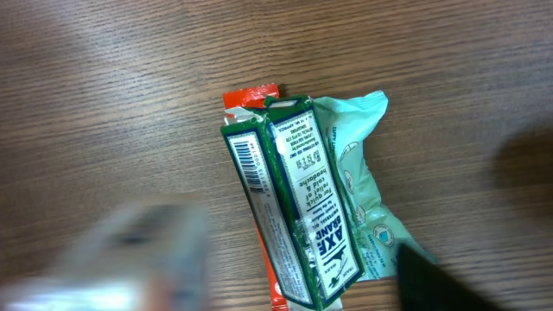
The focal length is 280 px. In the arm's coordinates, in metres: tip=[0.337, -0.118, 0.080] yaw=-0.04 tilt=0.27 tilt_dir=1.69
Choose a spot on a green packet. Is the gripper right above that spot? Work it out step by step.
Green packet: pixel (292, 184)
Where the gripper would land: (277, 223)
Offset right in the picture ≈ 0.005 m
Offset up in the picture ≈ 0.018 m
Picture right, in the arm's axes = (cos(yaw), sin(yaw)) = (cos(-0.04), sin(-0.04)) = (0.999, -0.040)
Picture up, in the arm's axes = (-sin(yaw), cos(yaw)) = (0.040, 0.999)
Move = offset right · picture right + offset up · picture up = 0.005 · (0.999, -0.040) + 0.018 · (0.040, 0.999) = (0.006, 0.018) m
Target = tip + move = (0.337, -0.118) + (0.006, 0.018) = (0.343, -0.100) m
Distance to move = √(0.006² + 0.018²) = 0.019 m
Lined up (within 0.02 m)? 0.019 < 0.02, so yes
